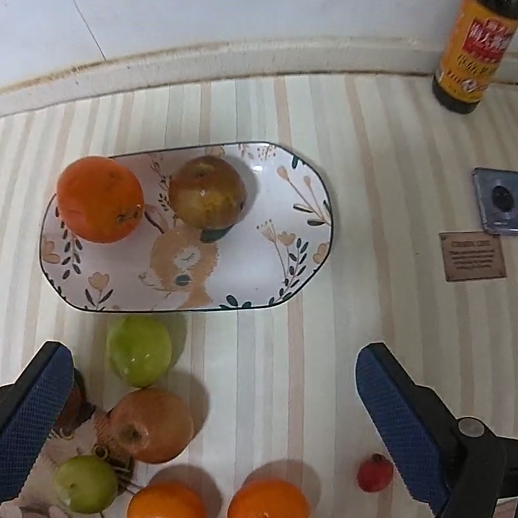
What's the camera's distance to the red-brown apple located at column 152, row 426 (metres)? 0.259 metres
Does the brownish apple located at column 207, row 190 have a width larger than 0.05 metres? yes
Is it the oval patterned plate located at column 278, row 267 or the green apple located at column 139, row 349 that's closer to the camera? the green apple
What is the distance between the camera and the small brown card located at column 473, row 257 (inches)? 12.3 inches
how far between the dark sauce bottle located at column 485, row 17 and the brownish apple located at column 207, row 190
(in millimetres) 308 millimetres
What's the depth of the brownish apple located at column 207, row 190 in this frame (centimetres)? 30.9 centimetres
